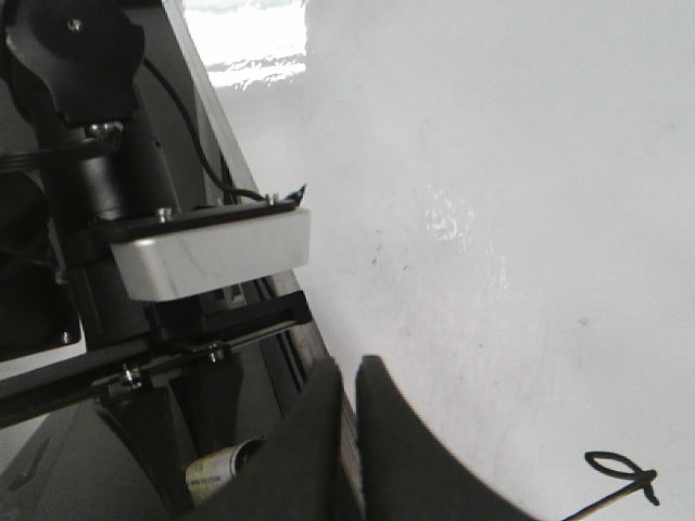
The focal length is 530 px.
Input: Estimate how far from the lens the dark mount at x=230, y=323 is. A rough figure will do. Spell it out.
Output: two hundred forty-nine millimetres
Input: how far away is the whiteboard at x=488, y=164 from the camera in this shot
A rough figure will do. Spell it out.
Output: three hundred forty-nine millimetres
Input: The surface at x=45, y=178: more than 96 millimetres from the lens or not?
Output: yes
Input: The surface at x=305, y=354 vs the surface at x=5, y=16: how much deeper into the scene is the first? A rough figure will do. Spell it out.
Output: one hundred seventy-two millimetres
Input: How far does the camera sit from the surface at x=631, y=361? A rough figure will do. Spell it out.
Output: two hundred sixty millimetres
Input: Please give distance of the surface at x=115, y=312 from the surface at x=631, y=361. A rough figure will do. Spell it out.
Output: two hundred thirty-seven millimetres
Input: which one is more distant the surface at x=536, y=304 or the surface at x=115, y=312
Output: the surface at x=536, y=304
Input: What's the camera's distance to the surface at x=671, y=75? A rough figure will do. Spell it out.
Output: two hundred ninety-four millimetres
